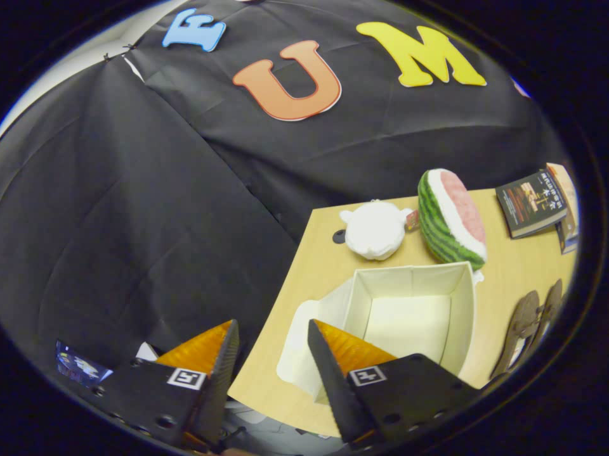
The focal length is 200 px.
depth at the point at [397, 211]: 18.4 inches
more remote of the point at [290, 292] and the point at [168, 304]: the point at [168, 304]
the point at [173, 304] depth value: 26.2 inches
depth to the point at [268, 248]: 38.6 inches
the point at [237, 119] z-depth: 25.1 inches
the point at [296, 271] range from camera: 23.4 inches
